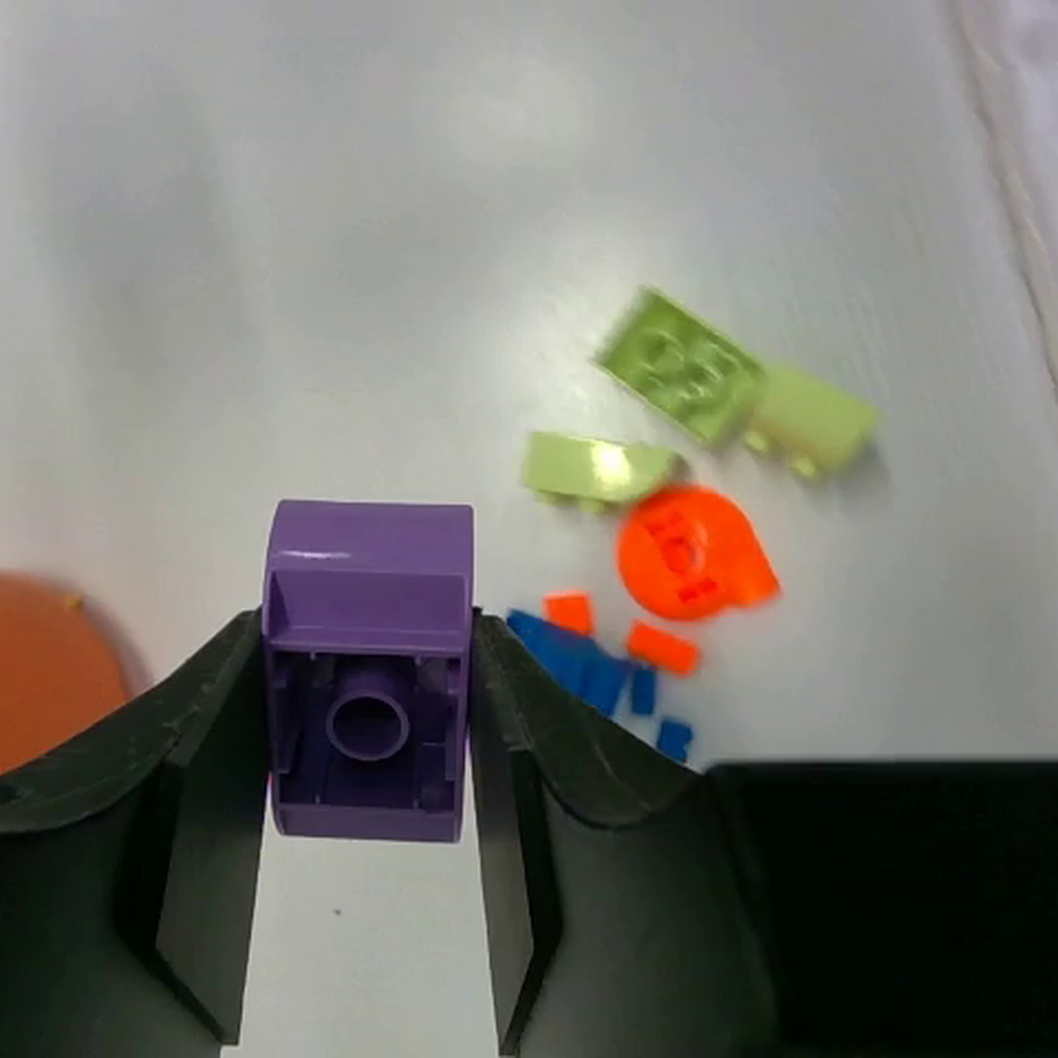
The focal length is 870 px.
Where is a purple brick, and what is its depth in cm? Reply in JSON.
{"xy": [369, 616], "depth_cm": 13.2}
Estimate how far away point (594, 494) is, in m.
0.282
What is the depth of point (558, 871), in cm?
6.0
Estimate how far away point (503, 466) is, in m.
0.323
